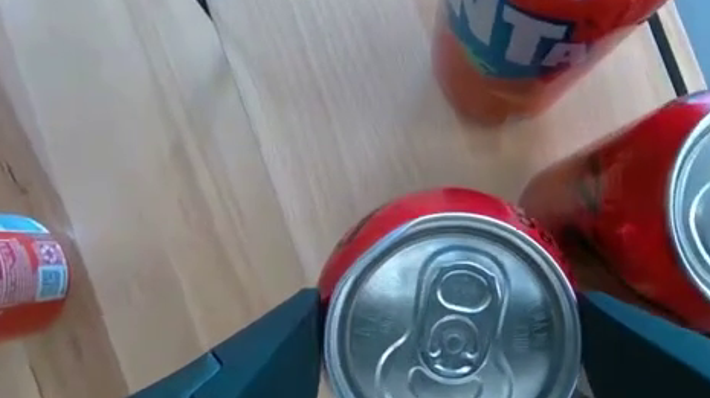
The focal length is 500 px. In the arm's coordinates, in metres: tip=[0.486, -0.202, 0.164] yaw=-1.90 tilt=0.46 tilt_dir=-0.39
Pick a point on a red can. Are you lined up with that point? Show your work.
Red can: pixel (451, 337)
Where the gripper would land: (464, 309)
Offset right in the picture ≈ -0.003 m
Offset up in the picture ≈ -0.005 m
Picture right, in the arm's axes = (cos(yaw), sin(yaw)) = (cos(-1.90), sin(-1.90)) = (-0.323, -0.946)
Picture up, in the arm's axes = (-sin(yaw), cos(yaw)) = (0.946, -0.323)
Move = offset right · picture right + offset up · picture up = -0.003 · (-0.323, -0.946) + (-0.005) · (0.946, -0.323) = (-0.004, 0.004) m
Goal = tip + move = (0.486, -0.202) + (-0.004, 0.004) = (0.482, -0.198) m
Distance to move = √((-0.004)² + 0.004²) = 0.006 m
Lined up (within 0.02 m)? 0.006 < 0.02, so yes
